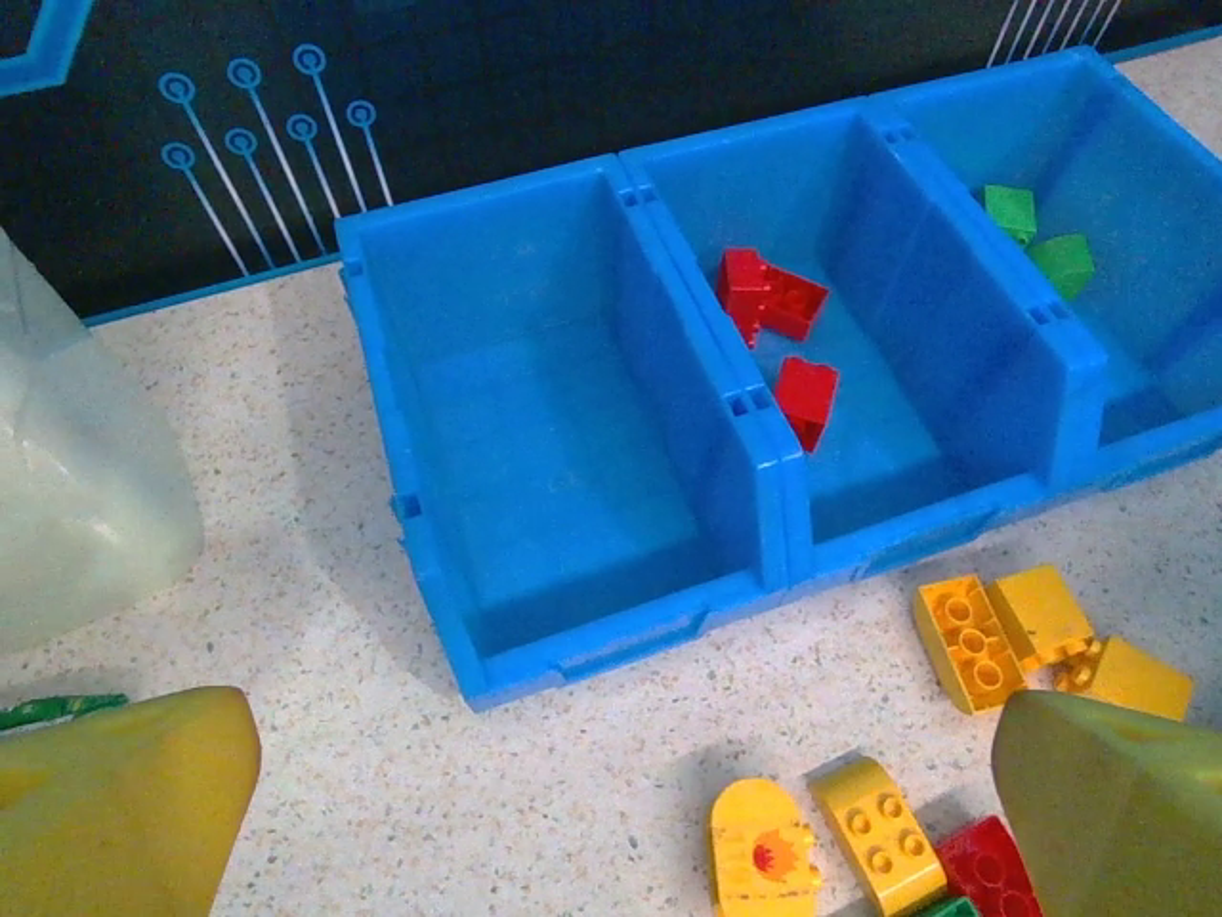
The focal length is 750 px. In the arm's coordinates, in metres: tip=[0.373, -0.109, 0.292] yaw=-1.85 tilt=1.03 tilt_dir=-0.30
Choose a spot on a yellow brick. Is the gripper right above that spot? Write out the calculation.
Yellow brick: at (884, 845)
Going straight down, the gripper lands at: (609, 863)
Gap right in the image ≈ 0.118 m
Gap up in the image ≈ 0.006 m
Image right, in the arm's axes = (cos(yaw), sin(yaw)) = (cos(-1.85), sin(-1.85)) = (-0.276, -0.961)
Image up, in the arm's axes = (-sin(yaw), cos(yaw)) = (0.961, -0.276)
Move = gap right × image right + gap up × image up = 0.118 × (-0.276, -0.961) + 0.006 × (0.961, -0.276) = (-0.027, -0.115) m
Target = tip + move = (0.373, -0.109) + (-0.027, -0.115) = (0.346, -0.224) m
Length of the move = √((-0.027)² + (-0.115)²) = 0.118 m
Lined up (within 0.02 m)? 0.118 ≥ 0.02, so no
